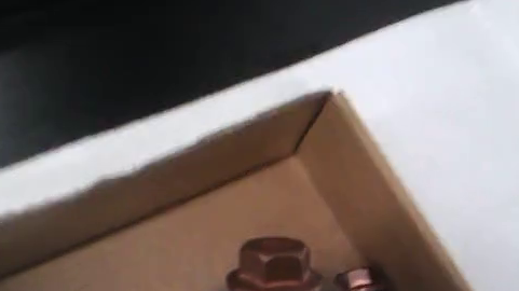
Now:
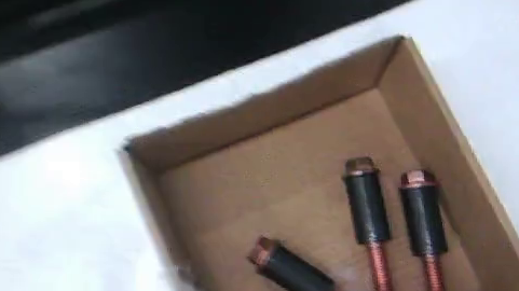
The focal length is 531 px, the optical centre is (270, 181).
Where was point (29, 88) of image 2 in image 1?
out of view
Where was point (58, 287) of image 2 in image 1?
out of view
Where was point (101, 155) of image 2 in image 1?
out of view
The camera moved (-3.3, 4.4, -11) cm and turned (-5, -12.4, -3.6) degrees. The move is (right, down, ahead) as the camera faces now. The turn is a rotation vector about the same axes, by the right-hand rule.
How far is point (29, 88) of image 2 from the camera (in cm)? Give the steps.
Match in image 1: out of view, so can't triangulate
Depth ≈ 33.0 cm
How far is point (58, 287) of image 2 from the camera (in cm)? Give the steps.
Match in image 1: out of view, so can't triangulate
Depth ≈ 30.1 cm
